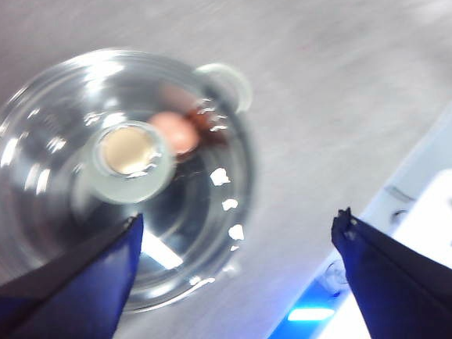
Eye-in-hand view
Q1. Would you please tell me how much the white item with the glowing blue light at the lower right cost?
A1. I'm sorry, but I can't tell its price from the photo.

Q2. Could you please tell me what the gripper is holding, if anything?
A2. The gripper does not appear to be holding anything, as its fingers are apart with nothing gripped between them.

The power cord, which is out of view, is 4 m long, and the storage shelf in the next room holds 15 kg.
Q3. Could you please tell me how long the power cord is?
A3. The power cord is 4 m long.

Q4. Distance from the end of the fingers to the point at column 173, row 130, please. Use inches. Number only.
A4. 11.8

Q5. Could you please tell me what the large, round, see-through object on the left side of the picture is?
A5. A glass lid with a knob.

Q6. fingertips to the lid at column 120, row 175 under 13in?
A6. Yep

